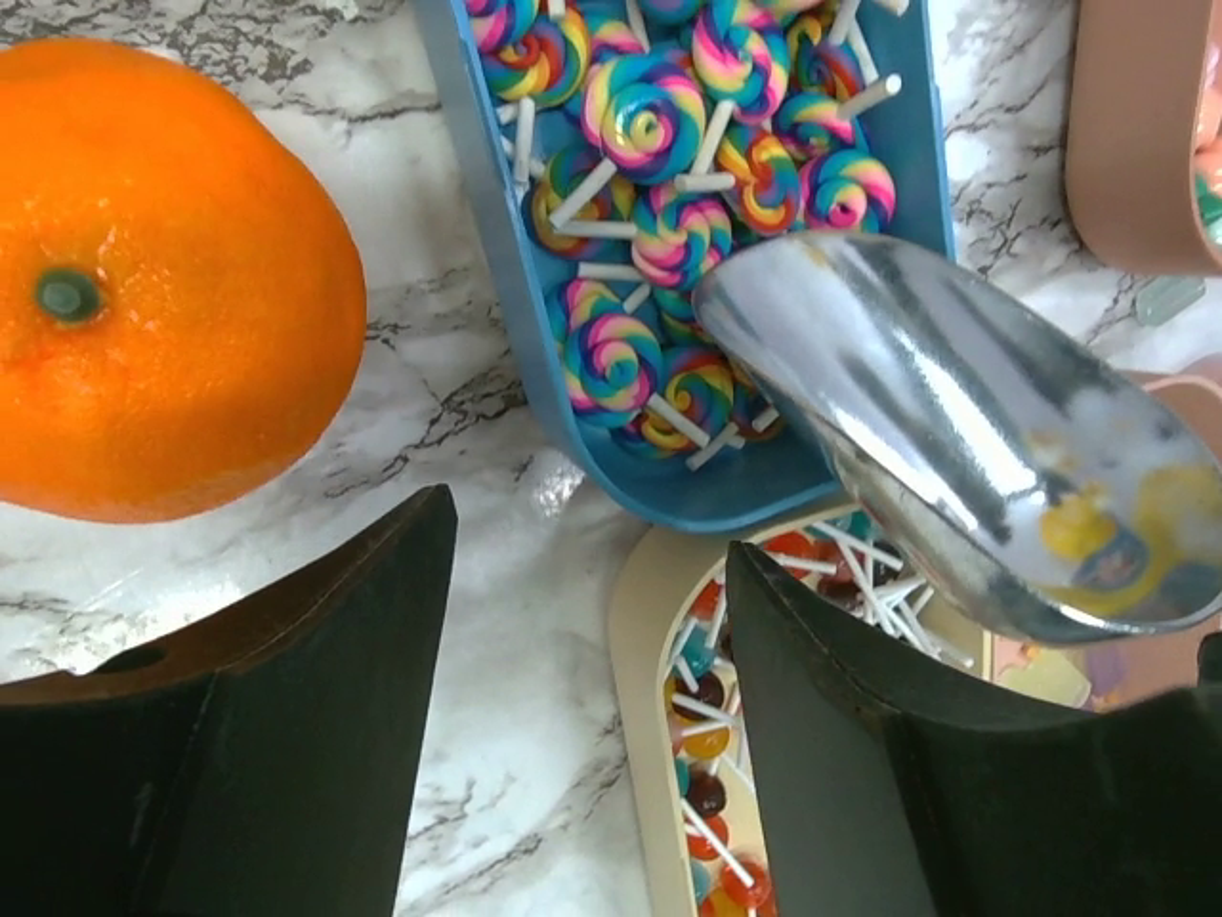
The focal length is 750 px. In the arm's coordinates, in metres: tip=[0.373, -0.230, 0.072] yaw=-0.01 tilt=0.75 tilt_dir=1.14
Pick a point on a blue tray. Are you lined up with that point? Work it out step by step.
Blue tray: pixel (749, 486)
Going straight down, the gripper lands at: (520, 500)
Gap right in the picture ≈ 0.050 m
Gap up in the picture ≈ 0.007 m
Picture right, in the arm's axes = (cos(yaw), sin(yaw)) = (cos(-0.01), sin(-0.01)) = (1.000, -0.010)
Picture up, in the arm's axes = (-sin(yaw), cos(yaw)) = (0.010, 1.000)
Move = gap right × picture right + gap up × picture up = 0.050 × (1.000, -0.010) + 0.007 × (0.010, 1.000) = (0.050, 0.007) m
Goal = tip + move = (0.373, -0.230) + (0.050, 0.007) = (0.423, -0.223) m
Length of the move = √(0.050² + 0.007²) = 0.050 m
Lined up (within 0.02 m)? 0.050 ≥ 0.02, so no
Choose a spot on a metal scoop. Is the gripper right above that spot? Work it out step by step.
Metal scoop: pixel (1054, 501)
Going straight down, the gripper lands at: (520, 500)
Gap right in the picture ≈ 0.078 m
Gap up in the picture ≈ 0.015 m
Picture right, in the arm's axes = (cos(yaw), sin(yaw)) = (cos(-0.01), sin(-0.01)) = (1.000, -0.010)
Picture up, in the arm's axes = (-sin(yaw), cos(yaw)) = (0.010, 1.000)
Move = gap right × picture right + gap up × picture up = 0.078 × (1.000, -0.010) + 0.015 × (0.010, 1.000) = (0.078, 0.014) m
Goal = tip + move = (0.373, -0.230) + (0.078, 0.014) = (0.451, -0.216) m
Length of the move = √(0.078² + 0.014²) = 0.079 m
Lined up (within 0.02 m)? 0.079 ≥ 0.02, so no
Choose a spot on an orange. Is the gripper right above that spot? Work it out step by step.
Orange: pixel (184, 281)
Going straight down, the gripper lands at: (520, 500)
Gap right in the picture ≈ -0.063 m
Gap up in the picture ≈ 0.053 m
Picture right, in the arm's axes = (cos(yaw), sin(yaw)) = (cos(-0.01), sin(-0.01)) = (1.000, -0.010)
Picture up, in the arm's axes = (-sin(yaw), cos(yaw)) = (0.010, 1.000)
Move = gap right × picture right + gap up × picture up = -0.063 × (1.000, -0.010) + 0.053 × (0.010, 1.000) = (-0.062, 0.054) m
Goal = tip + move = (0.373, -0.230) + (-0.062, 0.054) = (0.311, -0.176) m
Length of the move = √((-0.062)² + 0.054²) = 0.082 m
Lined up (within 0.02 m)? 0.082 ≥ 0.02, so no
